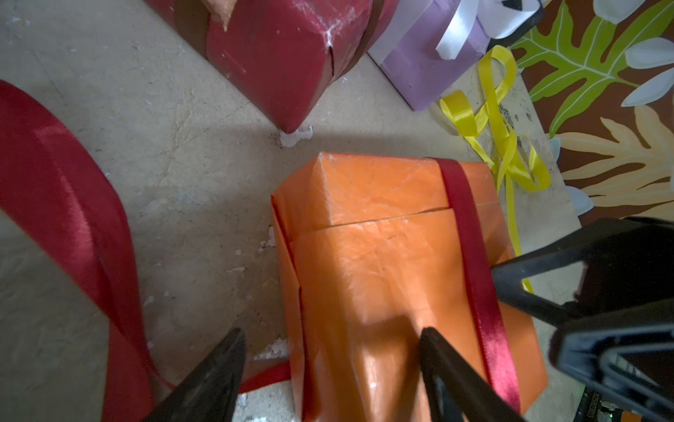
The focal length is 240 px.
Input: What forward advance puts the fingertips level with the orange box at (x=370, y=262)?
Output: 0.4 inches
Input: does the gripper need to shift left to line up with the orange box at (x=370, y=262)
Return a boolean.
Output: False
